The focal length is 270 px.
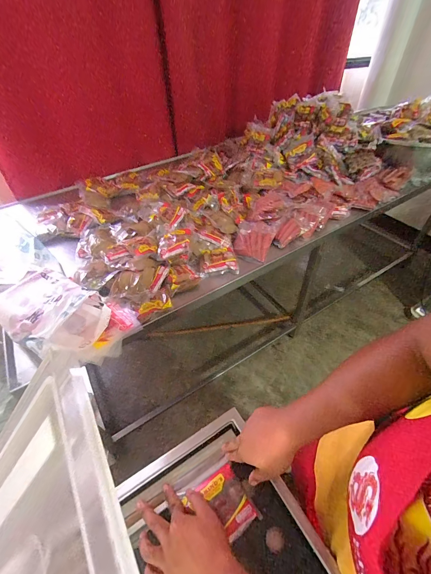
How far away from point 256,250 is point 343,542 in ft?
2.476

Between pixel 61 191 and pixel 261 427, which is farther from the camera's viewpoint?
pixel 61 191

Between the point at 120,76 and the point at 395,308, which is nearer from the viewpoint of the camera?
the point at 120,76

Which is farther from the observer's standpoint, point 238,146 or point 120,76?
point 238,146

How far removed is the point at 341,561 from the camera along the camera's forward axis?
0.443 metres

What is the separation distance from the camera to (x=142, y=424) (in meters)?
1.309

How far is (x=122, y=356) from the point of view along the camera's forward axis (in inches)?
60.73

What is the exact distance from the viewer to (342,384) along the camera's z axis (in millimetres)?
445

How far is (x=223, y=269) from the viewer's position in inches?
36.73

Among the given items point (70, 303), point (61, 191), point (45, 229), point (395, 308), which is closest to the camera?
point (70, 303)

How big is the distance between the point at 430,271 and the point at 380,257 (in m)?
0.390

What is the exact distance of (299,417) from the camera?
46.0 centimetres

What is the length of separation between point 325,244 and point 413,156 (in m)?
0.893

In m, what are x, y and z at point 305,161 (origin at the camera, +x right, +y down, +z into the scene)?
(0.408, -0.574, 1.220)

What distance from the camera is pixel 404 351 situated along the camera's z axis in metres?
0.397

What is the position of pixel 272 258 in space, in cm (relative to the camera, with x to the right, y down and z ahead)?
(20.9, -10.6, 98.8)

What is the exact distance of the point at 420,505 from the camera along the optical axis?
24.1 cm

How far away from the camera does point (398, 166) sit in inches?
51.76

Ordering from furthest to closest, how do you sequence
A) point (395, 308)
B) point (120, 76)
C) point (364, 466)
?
point (395, 308)
point (120, 76)
point (364, 466)

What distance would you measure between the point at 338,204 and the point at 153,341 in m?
1.241

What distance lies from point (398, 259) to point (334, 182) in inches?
58.63

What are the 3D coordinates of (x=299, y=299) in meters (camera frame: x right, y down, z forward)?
(0.622, 0.094, 1.979)

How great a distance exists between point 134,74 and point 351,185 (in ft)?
3.676
